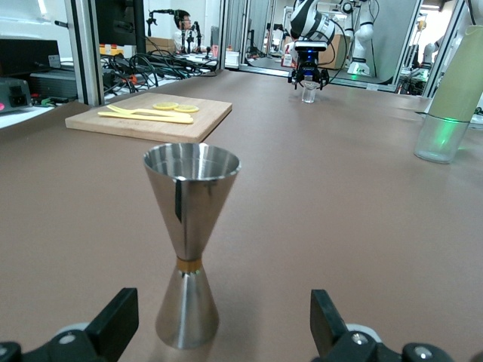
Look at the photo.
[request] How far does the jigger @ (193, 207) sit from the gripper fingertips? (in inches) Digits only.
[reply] 2.4
